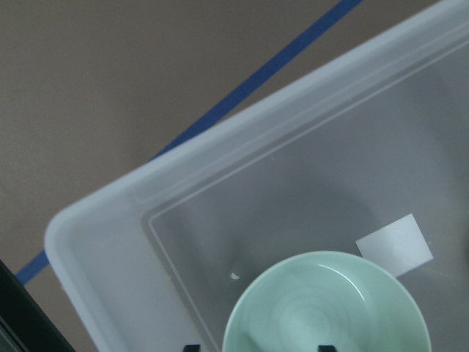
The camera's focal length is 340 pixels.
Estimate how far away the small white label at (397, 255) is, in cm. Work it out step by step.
True size ≈ 3.6 cm
Endpoints: (383, 227), (405, 272)
Size in pixels = √((405 - 383)² + (272 - 227)²) = 50 px
Distance = focal length × true size / size in pixels = 340 × 3.6 / 50 = 24.5 cm
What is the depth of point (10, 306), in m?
0.240
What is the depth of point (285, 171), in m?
0.243
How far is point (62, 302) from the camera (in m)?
0.242
